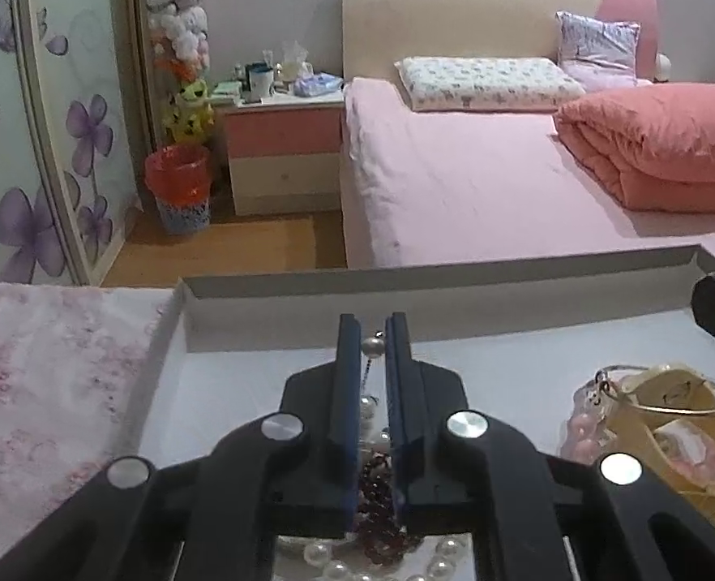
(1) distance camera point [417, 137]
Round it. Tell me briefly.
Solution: The distance from the camera to point [417, 137] is 1.4 meters.
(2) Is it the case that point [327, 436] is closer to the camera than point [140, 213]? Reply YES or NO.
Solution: YES.
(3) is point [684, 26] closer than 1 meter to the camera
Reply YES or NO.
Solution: NO.
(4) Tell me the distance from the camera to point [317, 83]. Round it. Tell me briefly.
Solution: The scene depth at point [317, 83] is 1.8 meters.
